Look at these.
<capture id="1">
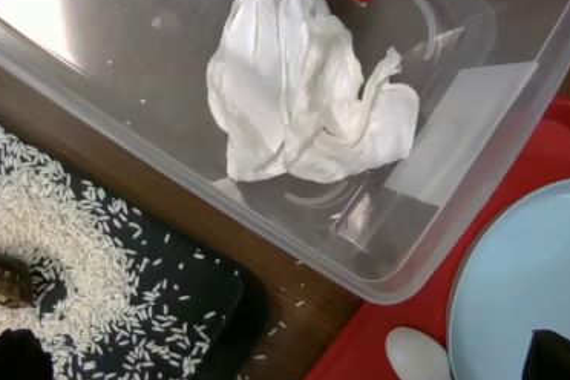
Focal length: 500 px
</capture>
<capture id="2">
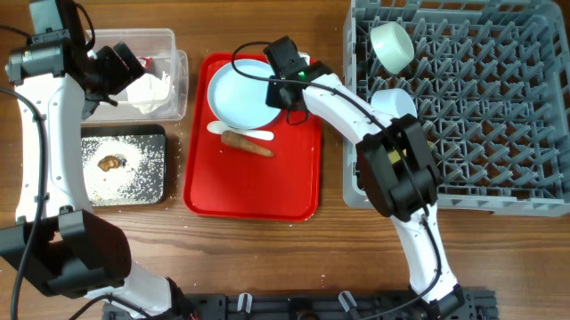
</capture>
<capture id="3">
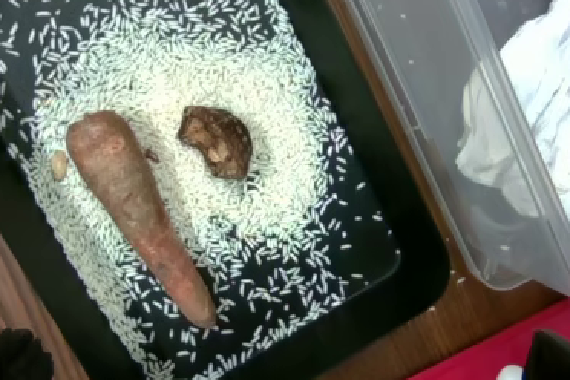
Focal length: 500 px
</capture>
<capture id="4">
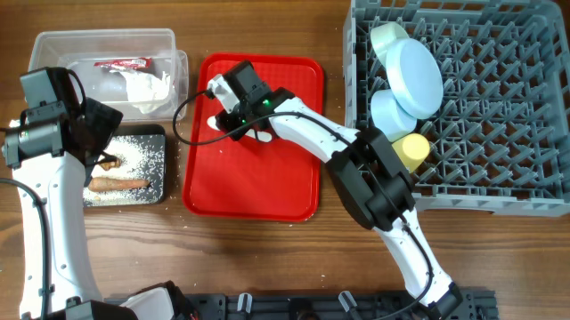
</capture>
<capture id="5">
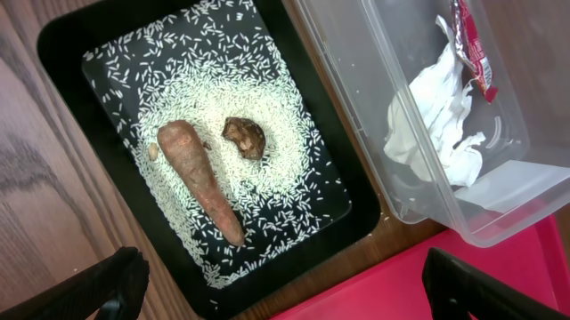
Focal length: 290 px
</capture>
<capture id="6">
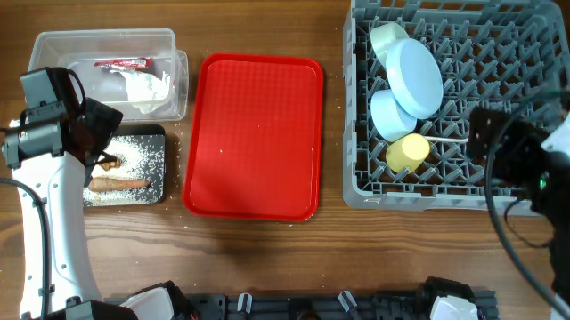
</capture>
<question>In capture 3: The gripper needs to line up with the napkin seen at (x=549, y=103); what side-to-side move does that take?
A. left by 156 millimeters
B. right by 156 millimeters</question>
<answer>B</answer>
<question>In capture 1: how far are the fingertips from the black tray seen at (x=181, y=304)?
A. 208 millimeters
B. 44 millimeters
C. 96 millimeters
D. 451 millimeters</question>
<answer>A</answer>
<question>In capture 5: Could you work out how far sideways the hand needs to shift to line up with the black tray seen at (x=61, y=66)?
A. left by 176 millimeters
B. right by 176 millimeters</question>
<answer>A</answer>
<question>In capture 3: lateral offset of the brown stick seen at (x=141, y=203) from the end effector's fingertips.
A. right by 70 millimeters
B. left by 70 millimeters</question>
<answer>B</answer>
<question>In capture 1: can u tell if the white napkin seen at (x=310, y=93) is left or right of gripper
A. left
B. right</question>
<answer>B</answer>
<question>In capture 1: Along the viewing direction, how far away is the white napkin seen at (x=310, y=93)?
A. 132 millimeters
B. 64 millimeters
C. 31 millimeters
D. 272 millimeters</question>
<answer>D</answer>
